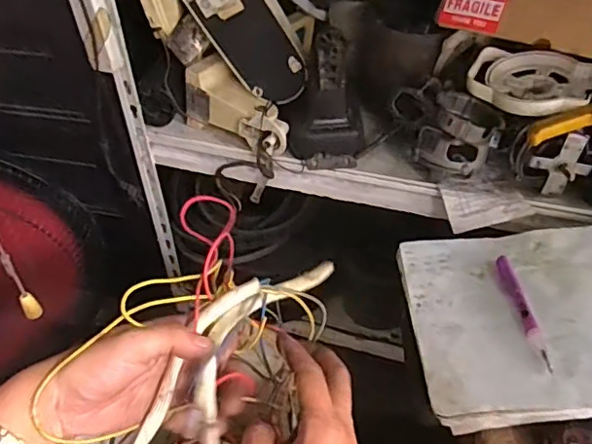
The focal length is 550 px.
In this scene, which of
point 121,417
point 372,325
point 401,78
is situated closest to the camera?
point 121,417

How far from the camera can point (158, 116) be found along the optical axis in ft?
2.654

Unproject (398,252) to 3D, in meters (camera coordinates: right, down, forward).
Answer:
(0.121, 0.037, 0.642)

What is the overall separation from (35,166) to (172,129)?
297 mm

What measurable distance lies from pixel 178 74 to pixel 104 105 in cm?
11.7

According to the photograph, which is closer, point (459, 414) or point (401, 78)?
point (459, 414)

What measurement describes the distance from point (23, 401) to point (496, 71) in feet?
2.127

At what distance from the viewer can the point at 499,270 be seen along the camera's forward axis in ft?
1.957

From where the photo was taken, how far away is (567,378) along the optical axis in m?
0.488

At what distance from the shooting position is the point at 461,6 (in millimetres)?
678

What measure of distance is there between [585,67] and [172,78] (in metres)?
0.549

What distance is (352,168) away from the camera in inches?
29.48

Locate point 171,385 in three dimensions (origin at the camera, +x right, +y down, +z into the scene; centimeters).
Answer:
(-8.5, 11.1, 37.3)

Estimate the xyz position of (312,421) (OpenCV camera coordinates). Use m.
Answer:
(0.010, 0.122, 0.332)

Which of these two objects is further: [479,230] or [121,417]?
[479,230]

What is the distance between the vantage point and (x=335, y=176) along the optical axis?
0.759m

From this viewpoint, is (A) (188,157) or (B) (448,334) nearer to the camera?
(B) (448,334)

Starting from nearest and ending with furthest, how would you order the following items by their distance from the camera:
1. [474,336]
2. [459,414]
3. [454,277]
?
[459,414] < [474,336] < [454,277]

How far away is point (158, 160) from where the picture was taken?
0.851 m

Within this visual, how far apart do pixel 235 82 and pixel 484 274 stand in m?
0.425

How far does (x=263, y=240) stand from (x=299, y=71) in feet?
0.932

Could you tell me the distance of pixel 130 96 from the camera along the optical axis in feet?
2.572

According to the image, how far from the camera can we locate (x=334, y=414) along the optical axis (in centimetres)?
34.3
